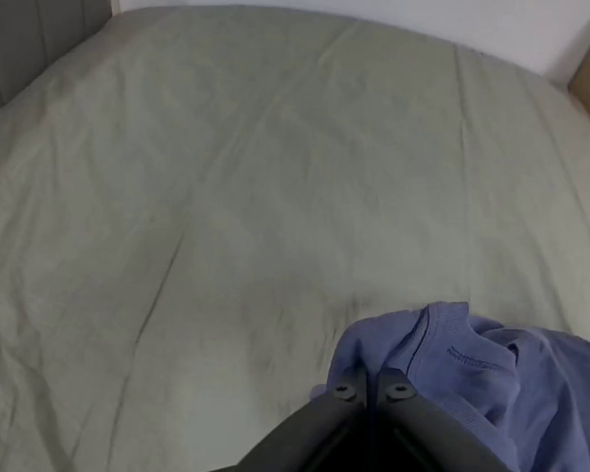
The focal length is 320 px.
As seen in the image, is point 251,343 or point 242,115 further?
point 242,115

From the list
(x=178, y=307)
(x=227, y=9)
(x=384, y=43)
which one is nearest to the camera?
(x=178, y=307)

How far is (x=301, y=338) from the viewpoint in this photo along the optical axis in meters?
0.233

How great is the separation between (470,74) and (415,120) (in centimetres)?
32.0

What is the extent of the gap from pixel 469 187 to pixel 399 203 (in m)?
0.106

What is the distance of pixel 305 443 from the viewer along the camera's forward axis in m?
0.067

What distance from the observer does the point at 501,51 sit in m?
0.711

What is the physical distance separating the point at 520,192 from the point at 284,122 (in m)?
0.324

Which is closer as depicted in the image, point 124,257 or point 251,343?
point 251,343

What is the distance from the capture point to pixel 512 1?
0.579 m

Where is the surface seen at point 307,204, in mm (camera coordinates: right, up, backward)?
(12, 31, -310)

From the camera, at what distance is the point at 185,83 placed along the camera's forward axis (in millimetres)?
438

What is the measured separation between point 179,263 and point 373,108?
333 millimetres

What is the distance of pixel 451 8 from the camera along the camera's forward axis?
0.654m

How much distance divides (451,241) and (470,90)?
0.413 m

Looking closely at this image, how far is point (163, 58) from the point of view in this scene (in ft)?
1.620

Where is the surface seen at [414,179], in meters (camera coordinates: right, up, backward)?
(0.135, 0.066, -0.341)

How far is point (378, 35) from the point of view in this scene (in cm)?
63.8

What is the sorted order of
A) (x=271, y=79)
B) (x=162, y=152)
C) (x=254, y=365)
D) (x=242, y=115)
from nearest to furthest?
(x=254, y=365) < (x=162, y=152) < (x=242, y=115) < (x=271, y=79)

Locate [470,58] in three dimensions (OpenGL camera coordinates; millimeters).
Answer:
(429, 470, -650)

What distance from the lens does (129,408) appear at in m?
0.193

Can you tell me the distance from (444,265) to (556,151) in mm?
408

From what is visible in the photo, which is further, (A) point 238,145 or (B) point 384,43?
(B) point 384,43
